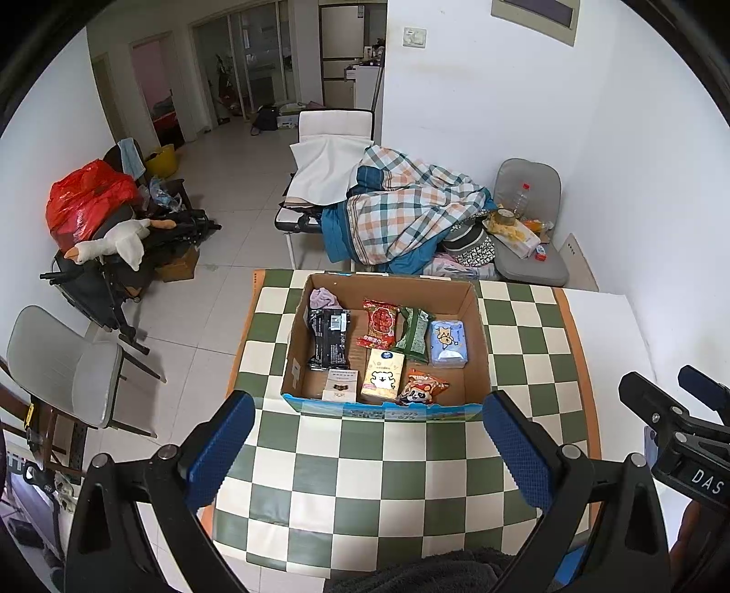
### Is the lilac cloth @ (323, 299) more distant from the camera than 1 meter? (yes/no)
no

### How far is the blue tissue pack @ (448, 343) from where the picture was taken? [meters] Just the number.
0.530

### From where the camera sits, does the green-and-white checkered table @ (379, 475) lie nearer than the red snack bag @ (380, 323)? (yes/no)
yes

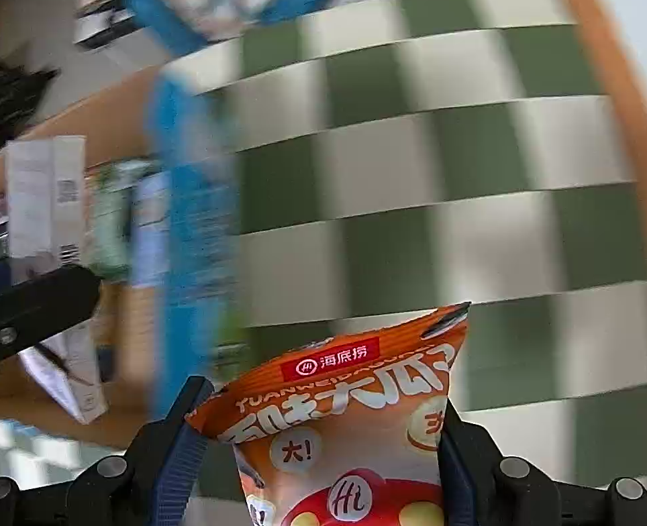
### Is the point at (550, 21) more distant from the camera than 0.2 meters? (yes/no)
yes

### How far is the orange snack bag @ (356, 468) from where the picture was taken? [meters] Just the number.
0.085

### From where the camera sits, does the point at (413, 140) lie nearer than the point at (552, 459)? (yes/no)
no

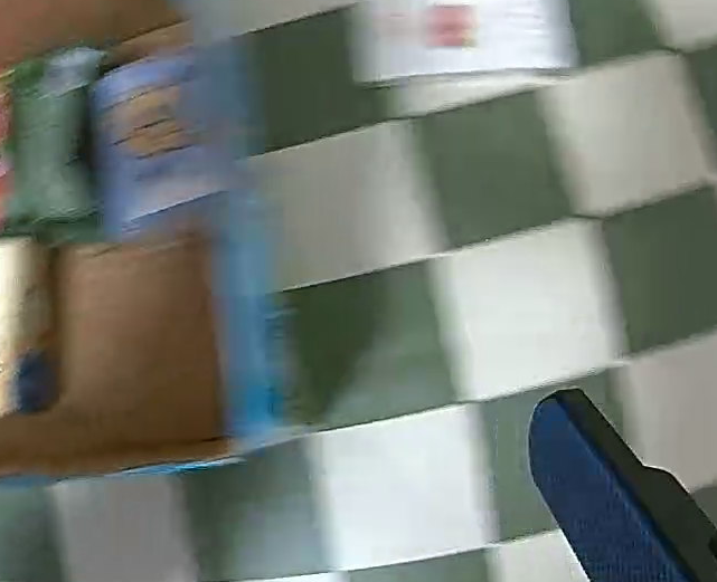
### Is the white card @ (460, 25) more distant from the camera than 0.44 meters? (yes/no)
no

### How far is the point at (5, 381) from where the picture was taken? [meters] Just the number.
0.310

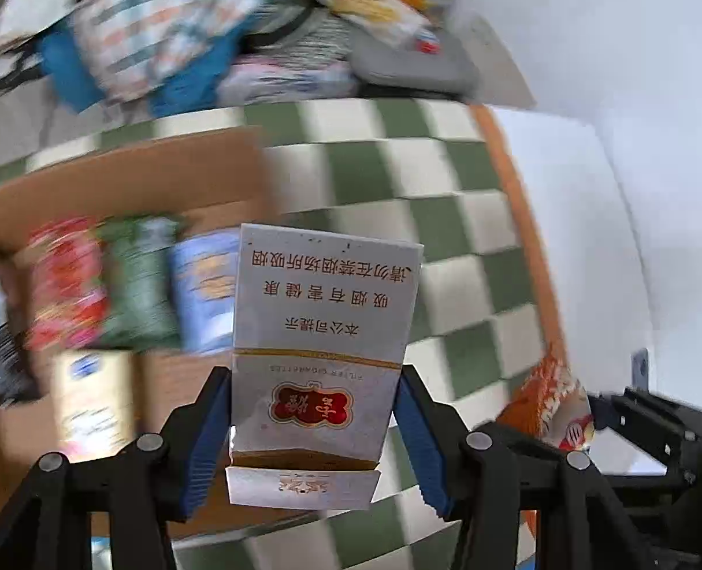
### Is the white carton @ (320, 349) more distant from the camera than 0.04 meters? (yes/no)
yes

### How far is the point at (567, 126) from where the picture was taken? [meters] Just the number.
0.537

